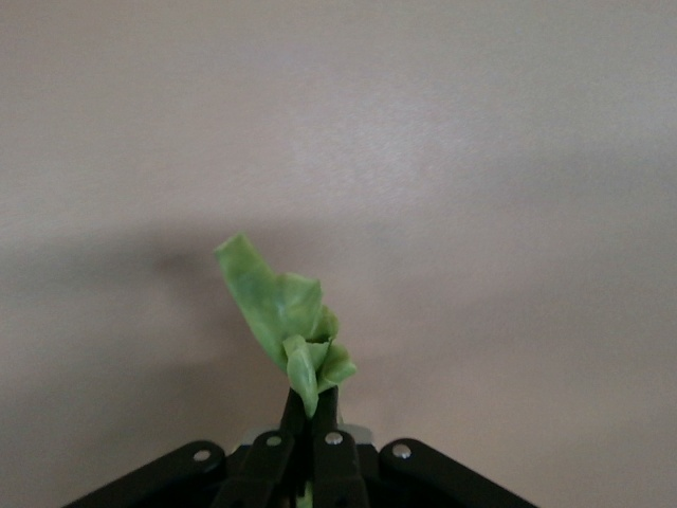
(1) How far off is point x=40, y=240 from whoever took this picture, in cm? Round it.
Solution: Estimated at 20 centimeters.
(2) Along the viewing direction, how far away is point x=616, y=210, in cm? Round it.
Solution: That's 23 centimeters.
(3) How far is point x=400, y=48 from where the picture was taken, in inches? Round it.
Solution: Roughly 8 inches from the viewpoint.
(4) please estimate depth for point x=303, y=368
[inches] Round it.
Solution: About 6 inches.
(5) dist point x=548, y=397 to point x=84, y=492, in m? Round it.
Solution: Just about 0.26 meters.
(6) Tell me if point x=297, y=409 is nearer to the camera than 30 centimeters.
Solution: Yes.
